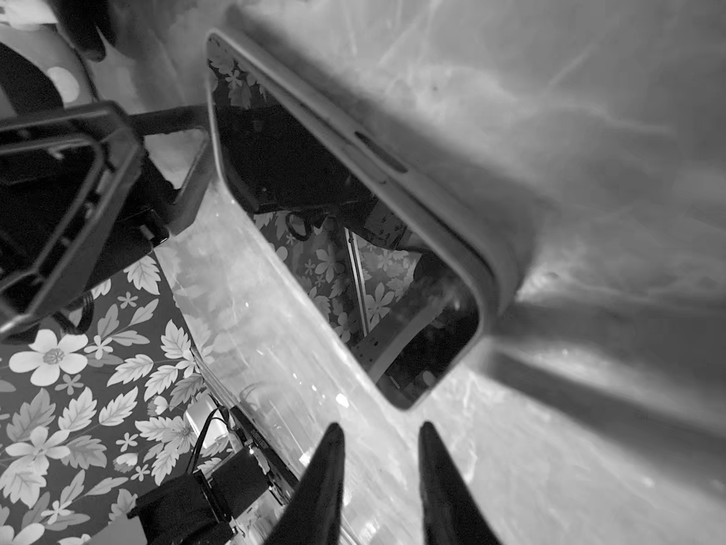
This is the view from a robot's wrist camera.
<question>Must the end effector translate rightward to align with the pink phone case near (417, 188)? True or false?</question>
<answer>True</answer>
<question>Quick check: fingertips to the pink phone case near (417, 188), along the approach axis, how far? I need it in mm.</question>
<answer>19</answer>
